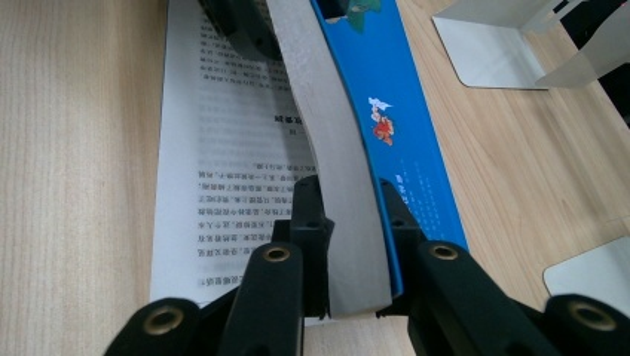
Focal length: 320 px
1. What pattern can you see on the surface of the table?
The table has a light wood-grain pattern.
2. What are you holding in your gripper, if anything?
A thick book with a blue cover
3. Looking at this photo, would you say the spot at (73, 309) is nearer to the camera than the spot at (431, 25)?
yes
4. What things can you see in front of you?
A book, printed pages, white objects at the right, a table and black gripper fingers.
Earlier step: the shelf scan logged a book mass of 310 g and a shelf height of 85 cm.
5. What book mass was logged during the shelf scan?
The logged book mass was 310 g.
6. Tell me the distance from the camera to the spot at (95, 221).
approximately 6.1 inches
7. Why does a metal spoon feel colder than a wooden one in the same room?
Metal conducts heat away from your skin faster than wood does.
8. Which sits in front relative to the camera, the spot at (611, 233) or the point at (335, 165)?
the point at (335, 165)
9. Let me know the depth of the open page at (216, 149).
approximately 7.5 inches
